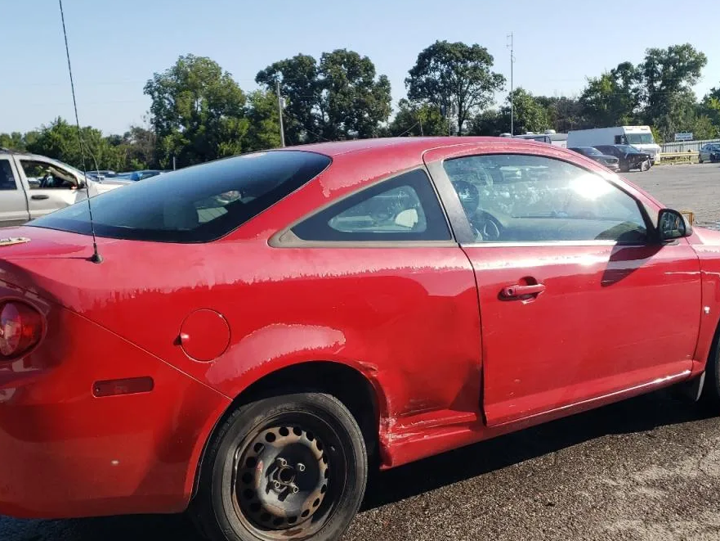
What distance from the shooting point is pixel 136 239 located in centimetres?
295

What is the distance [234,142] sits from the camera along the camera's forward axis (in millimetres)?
62877

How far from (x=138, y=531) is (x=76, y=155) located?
1606 millimetres

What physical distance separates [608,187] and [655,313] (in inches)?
26.6

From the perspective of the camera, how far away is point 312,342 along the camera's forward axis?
9.54 feet

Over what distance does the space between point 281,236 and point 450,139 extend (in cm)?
118

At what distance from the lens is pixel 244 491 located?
289 cm

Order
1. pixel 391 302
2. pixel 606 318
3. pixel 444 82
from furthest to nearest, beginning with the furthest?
pixel 444 82
pixel 606 318
pixel 391 302

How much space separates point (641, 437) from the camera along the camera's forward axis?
4321mm

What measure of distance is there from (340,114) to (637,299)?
42.2 m

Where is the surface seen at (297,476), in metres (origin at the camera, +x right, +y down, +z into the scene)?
(-0.23, 0.76, 2.97)

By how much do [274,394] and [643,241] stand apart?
86.1 inches

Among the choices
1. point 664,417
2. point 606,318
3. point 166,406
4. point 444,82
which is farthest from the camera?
point 444,82

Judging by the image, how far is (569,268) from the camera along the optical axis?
12.1ft

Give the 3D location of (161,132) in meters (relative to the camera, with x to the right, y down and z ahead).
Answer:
(-17.27, -11.98, 72.46)

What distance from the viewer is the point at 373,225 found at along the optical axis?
3269 mm

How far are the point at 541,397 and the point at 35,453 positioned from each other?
213 cm

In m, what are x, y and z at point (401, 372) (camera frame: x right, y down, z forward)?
(0.16, 0.40, 3.18)

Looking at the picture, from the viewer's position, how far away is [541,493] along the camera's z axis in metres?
3.61

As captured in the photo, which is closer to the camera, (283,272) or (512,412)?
(283,272)

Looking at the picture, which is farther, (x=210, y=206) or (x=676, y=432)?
(x=676, y=432)

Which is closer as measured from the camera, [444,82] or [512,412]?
[512,412]

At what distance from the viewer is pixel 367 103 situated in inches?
1778
